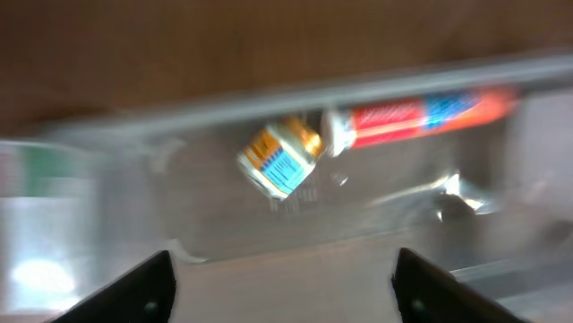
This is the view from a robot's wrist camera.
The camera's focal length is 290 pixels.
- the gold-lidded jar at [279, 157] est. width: 61 mm
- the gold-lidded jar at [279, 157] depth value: 213 mm
